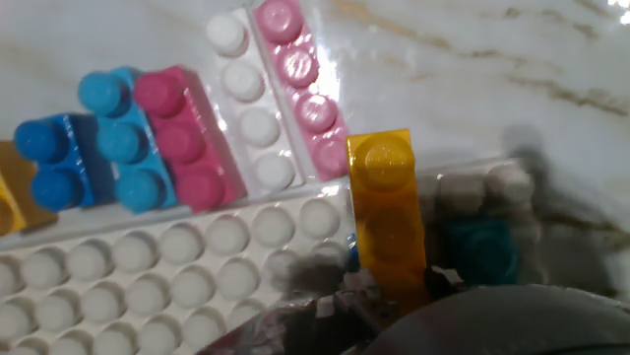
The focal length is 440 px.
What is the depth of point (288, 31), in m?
0.28
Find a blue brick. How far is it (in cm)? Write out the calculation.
Location: (125, 141)
Edges: (106, 72), (145, 210)
Span in pixels = √((145 - 106)² + (210 - 72)²) = 143 px
Physical span ≈ 8.6 cm
Distance from the camera = focal length × physical span / span in pixels = 440 × 8.6 / 143 = 26.5 cm
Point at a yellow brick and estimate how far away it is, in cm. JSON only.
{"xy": [23, 215], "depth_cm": 30.3}
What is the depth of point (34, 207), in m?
0.31
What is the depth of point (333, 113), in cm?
29.1
